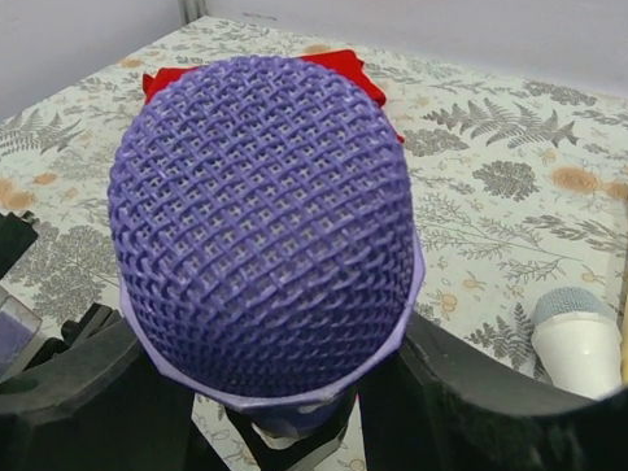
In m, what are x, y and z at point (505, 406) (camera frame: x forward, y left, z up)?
(0.064, -0.021, -0.019)

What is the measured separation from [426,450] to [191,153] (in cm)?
5.2

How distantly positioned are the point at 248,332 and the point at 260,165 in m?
0.024

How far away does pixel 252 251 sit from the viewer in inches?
3.08

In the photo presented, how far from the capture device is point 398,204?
0.084m

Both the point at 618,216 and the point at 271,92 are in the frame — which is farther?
the point at 618,216

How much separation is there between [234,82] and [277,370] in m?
0.043

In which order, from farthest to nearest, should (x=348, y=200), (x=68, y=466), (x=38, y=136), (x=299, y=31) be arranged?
(x=299, y=31) > (x=38, y=136) > (x=348, y=200) > (x=68, y=466)

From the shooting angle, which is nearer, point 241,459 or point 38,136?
point 241,459

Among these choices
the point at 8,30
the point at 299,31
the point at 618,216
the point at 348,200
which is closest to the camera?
the point at 348,200

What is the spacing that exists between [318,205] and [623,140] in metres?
0.586

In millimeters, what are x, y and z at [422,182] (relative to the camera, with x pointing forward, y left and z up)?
(528, -99, 50)

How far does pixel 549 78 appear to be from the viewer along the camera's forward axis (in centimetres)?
69.3

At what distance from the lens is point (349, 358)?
0.087 meters

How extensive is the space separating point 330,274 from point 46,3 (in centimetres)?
76.3

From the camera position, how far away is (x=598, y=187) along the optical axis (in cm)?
51.7

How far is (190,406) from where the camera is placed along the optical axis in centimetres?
13.1

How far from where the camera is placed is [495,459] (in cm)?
5.3

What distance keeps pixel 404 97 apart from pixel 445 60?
142mm

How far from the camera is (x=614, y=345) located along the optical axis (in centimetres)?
34.0

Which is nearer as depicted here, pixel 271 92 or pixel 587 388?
pixel 271 92

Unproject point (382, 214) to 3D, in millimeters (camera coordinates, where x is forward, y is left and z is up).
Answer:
(83, -10, 3)

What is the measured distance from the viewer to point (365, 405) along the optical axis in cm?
12.5
